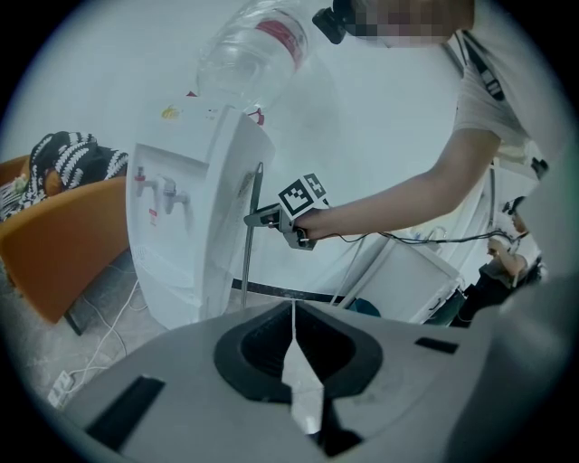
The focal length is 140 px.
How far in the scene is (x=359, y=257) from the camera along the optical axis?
922mm

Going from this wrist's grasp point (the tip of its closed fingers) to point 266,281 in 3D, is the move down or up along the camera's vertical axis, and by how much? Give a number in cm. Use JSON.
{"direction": "down", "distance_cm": 29.5}

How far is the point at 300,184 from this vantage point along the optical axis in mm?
239

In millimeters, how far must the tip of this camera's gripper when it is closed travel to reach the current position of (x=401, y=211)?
226

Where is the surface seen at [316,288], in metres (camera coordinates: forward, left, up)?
(1.029, -0.188, -0.458)

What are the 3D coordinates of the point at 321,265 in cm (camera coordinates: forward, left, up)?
(92.1, -20.2, -23.7)

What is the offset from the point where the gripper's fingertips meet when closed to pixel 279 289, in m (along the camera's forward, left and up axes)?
(0.849, 0.106, -0.379)

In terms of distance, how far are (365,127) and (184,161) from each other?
0.777m

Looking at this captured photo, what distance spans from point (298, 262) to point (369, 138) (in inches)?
32.68

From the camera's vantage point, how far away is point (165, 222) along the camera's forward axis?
259mm

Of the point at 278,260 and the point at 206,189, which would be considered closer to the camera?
the point at 206,189

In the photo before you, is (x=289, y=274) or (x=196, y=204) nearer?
(x=196, y=204)

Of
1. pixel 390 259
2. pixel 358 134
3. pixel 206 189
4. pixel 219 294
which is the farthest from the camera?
pixel 390 259

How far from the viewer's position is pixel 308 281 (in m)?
0.973

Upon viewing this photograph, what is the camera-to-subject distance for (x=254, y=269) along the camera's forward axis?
83.7 cm

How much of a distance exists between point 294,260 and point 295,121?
29.78 inches

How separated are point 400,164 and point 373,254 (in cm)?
65.2

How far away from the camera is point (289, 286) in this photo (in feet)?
3.146

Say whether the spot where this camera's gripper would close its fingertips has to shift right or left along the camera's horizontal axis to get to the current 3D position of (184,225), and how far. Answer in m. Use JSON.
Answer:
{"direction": "left", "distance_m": 0.248}

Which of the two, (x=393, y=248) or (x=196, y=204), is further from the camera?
(x=393, y=248)

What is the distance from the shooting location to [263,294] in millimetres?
956

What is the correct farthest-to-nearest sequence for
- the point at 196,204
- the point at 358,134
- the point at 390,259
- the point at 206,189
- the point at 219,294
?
1. the point at 390,259
2. the point at 358,134
3. the point at 219,294
4. the point at 196,204
5. the point at 206,189

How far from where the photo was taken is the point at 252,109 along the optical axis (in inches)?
10.25

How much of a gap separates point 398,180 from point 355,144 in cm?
39.1

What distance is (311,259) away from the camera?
2.879 feet

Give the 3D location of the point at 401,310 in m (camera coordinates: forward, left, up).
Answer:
(0.670, -0.701, -0.513)

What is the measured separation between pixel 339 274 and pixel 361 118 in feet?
3.331
